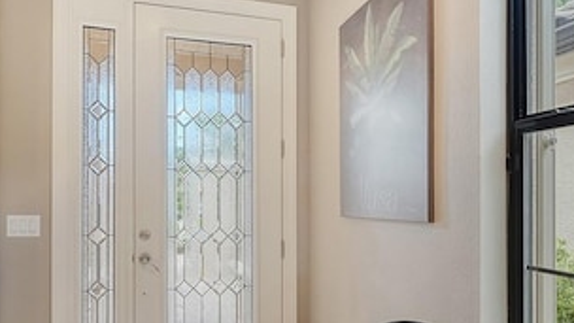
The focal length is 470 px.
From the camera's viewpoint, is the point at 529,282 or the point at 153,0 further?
the point at 153,0

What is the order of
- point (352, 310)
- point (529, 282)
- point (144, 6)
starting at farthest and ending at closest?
point (144, 6), point (352, 310), point (529, 282)

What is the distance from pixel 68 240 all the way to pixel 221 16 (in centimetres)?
159

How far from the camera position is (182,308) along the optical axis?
272 cm

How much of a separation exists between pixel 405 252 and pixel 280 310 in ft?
4.12

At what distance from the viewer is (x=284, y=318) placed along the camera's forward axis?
9.41ft

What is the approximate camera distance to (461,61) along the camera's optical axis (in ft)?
5.31

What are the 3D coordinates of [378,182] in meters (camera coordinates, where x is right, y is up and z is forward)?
(0.39, -0.10, 2.07)

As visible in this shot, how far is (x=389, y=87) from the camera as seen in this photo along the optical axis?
2.01 m

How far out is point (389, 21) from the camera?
2.03m

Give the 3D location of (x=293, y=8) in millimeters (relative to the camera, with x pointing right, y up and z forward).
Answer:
(33, 940, 3081)

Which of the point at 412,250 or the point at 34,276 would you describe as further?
the point at 34,276

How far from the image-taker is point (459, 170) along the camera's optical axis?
5.20 feet

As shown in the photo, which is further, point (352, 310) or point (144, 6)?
point (144, 6)

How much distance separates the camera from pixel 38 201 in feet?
8.17

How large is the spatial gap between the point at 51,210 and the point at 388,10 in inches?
77.6

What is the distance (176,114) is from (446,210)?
1.74 metres

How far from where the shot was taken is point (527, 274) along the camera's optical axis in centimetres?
144

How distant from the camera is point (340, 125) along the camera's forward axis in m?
2.52

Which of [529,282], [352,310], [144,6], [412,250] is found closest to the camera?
[529,282]

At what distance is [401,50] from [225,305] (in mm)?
1776

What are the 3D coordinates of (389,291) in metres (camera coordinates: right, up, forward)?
(0.43, -0.56, 1.97)

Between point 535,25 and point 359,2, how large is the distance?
101 cm
